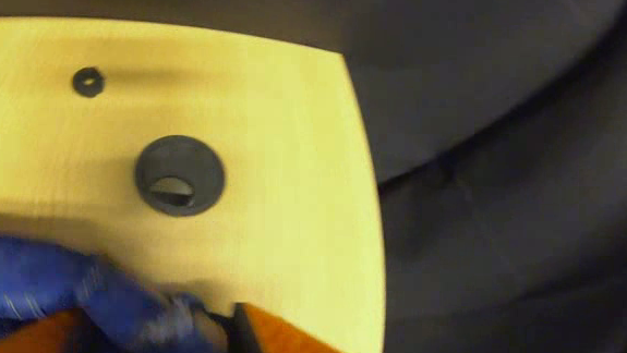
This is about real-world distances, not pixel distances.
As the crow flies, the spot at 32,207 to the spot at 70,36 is 19 cm.
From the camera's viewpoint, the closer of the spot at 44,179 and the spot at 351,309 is the spot at 44,179.
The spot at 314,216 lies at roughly 31 cm from the camera.
